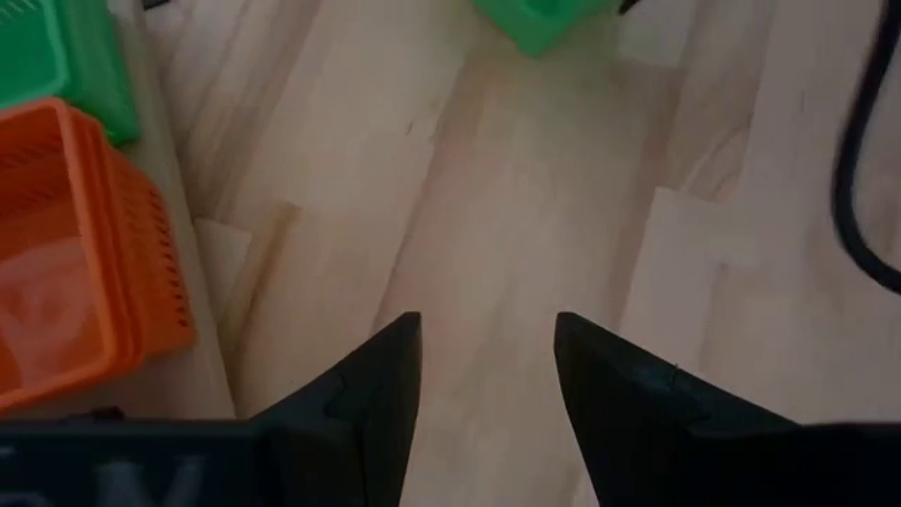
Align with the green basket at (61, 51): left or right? left
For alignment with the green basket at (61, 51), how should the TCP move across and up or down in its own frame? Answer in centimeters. left: 17.8 cm / up: 7.3 cm
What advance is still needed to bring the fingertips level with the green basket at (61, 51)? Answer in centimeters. 11.4 cm
